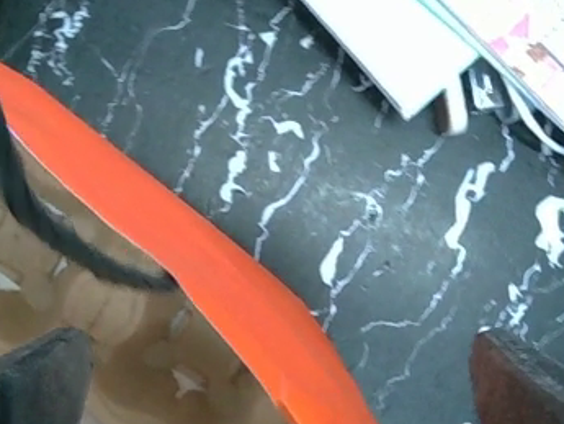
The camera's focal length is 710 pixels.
Which is closer to where the photo was taken from, the spot at pixel (5,382) or the spot at pixel (246,223)?
Answer: The spot at pixel (5,382).
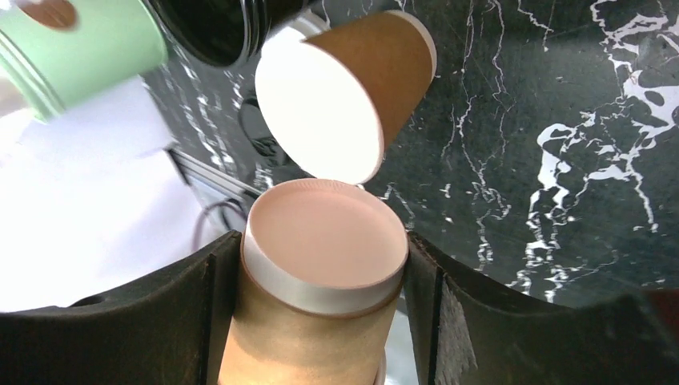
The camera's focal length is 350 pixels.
Which is closer to where the photo was taken from, the spot at pixel (648,287) or the spot at pixel (257,250)?
Answer: The spot at pixel (257,250).
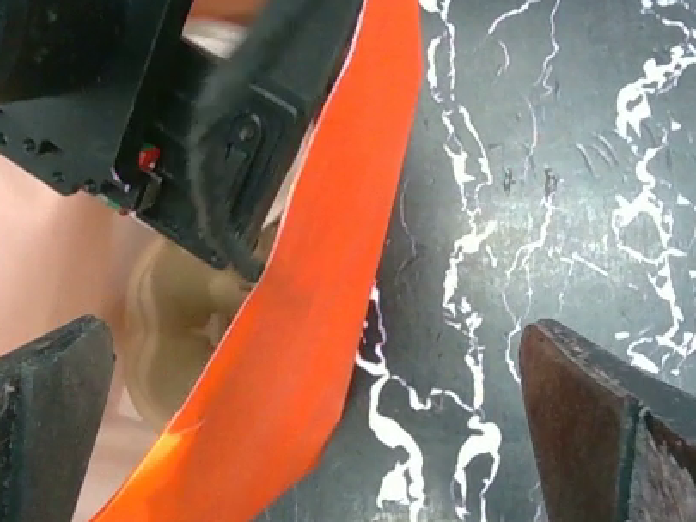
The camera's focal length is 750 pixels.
Which is closer to where the photo was taken from, the spot at pixel (267,139) or the spot at pixel (554,143)?
Answer: The spot at pixel (267,139).
